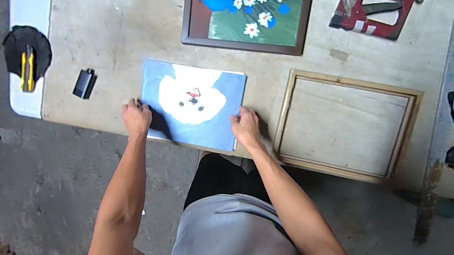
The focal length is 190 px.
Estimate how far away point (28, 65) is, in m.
0.62
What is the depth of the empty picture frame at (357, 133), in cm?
53.8
